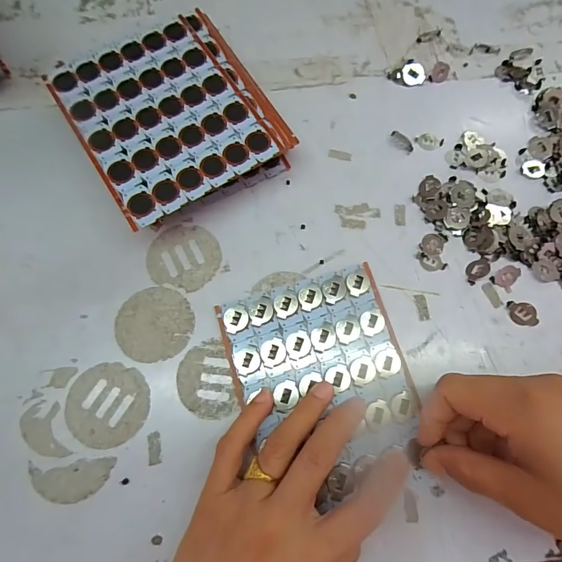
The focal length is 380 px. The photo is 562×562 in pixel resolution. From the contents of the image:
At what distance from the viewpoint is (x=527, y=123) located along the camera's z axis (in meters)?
0.322

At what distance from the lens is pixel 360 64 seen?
1.135 ft

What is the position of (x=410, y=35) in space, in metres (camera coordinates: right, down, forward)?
(0.121, -0.229, 0.355)

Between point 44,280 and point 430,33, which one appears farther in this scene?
point 430,33

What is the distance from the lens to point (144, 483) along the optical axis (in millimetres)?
242

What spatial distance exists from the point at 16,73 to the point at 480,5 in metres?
0.431

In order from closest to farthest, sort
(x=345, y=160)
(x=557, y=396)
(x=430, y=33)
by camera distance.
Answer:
(x=557, y=396)
(x=345, y=160)
(x=430, y=33)

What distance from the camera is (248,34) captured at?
356mm

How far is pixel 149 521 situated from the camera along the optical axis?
23.5 centimetres

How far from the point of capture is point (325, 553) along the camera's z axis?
0.189 metres

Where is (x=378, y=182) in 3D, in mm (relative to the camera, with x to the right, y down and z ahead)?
(79, -80, 307)

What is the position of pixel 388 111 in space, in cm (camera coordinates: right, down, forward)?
(9.4, -14.7, 32.9)

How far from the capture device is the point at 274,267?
0.287 m

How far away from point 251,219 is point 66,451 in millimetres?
203

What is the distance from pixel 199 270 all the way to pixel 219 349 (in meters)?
0.062

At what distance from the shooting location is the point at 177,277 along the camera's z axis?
0.284 metres

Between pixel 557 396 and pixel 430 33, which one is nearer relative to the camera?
pixel 557 396

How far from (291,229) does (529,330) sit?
0.190 metres

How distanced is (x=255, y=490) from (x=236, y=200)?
8.06 inches

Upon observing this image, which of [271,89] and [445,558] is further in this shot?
[271,89]

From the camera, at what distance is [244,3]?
37.0cm

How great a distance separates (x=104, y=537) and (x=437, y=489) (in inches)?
8.28

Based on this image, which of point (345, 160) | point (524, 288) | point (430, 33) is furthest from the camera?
point (430, 33)
